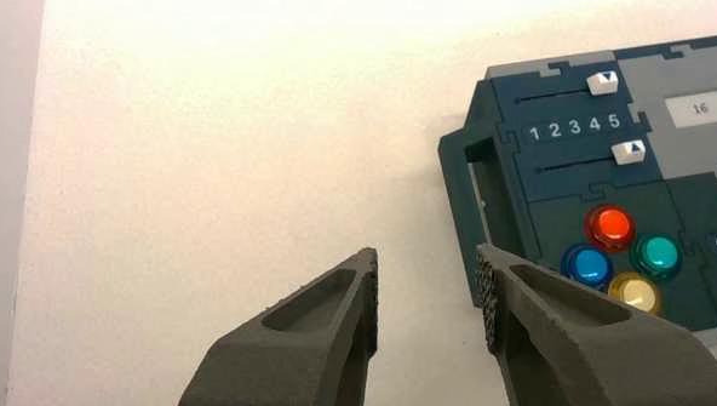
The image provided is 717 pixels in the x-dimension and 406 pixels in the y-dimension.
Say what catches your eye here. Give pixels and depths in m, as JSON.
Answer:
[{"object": "small display", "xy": [701, 107], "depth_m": 0.367}, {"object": "box", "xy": [681, 143], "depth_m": 0.358}]

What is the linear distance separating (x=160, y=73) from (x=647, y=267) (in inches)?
16.92

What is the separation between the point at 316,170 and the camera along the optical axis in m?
0.448

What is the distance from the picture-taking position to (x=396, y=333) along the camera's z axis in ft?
1.315

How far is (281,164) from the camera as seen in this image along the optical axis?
0.451 metres

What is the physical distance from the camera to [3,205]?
1.438 ft

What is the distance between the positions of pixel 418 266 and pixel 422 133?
117mm

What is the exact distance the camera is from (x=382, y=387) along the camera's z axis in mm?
389

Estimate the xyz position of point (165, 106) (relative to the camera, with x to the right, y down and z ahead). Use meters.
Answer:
(-0.171, -0.087, 0.475)

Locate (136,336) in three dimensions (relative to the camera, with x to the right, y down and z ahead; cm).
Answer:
(-16.6, 10.0, 41.0)

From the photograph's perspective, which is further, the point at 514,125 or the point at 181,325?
the point at 181,325

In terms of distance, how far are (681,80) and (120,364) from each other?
0.470 meters

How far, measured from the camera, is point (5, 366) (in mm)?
407

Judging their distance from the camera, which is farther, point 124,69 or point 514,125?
point 124,69

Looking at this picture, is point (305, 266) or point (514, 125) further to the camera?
point (305, 266)

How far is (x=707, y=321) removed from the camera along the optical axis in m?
0.317

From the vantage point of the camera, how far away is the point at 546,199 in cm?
34.7

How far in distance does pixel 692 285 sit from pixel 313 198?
0.927 feet
